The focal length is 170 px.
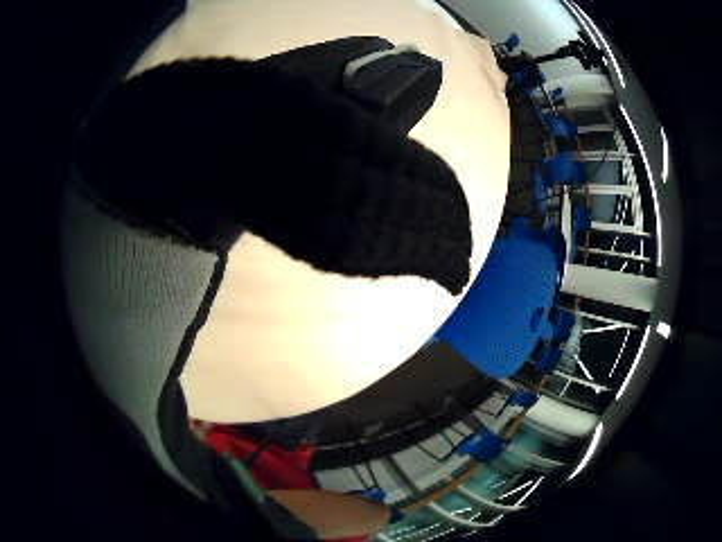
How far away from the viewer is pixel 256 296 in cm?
12.1

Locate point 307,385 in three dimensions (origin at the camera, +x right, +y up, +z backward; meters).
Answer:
(-0.064, -0.135, -0.153)

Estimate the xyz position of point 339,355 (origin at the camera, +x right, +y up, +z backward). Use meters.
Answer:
(-0.028, -0.099, -0.163)

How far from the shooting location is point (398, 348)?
19.7 centimetres

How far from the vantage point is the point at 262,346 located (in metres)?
0.128

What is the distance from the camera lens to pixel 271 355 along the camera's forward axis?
0.132m

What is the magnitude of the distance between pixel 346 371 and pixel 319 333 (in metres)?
0.064

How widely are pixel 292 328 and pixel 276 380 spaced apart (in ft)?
0.220

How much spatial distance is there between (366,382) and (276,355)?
0.390 ft

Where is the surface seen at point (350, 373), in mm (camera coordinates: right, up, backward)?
(-18, -130, -173)

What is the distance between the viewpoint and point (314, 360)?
15.2 cm

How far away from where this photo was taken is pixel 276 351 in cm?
13.4

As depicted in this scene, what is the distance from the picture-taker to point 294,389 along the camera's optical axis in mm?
147

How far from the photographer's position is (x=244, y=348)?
0.121 meters

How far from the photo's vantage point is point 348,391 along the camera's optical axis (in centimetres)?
17.8
